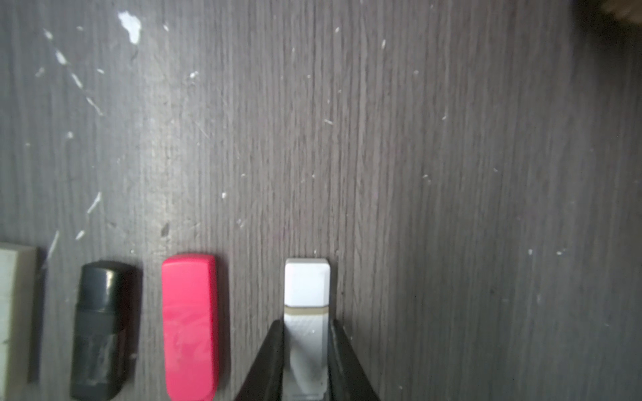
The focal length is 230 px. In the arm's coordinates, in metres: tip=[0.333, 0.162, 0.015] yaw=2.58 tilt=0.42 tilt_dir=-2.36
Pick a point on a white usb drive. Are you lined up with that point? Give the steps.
White usb drive: pixel (305, 294)
Where the gripper would land: (310, 330)
Error right in the picture ~ -0.003 m
Error up in the picture ~ 0.017 m
Picture right, in the arm's axes = (cos(yaw), sin(yaw)) = (cos(2.58), sin(2.58)) = (-0.846, 0.533)
Picture up, in the arm's axes = (-sin(yaw), cos(yaw)) = (-0.533, -0.846)
Move = error right * picture right + error up * picture up = -0.003 * (-0.846, 0.533) + 0.017 * (-0.533, -0.846) = (-0.007, -0.016) m
New position = tip + move = (0.333, 0.162) + (-0.007, -0.016) = (0.326, 0.146) m
Distance to move = sqrt((-0.007)**2 + (-0.016)**2) = 0.017 m
Lined up (within 0.02 m)? 0.017 < 0.02, so yes
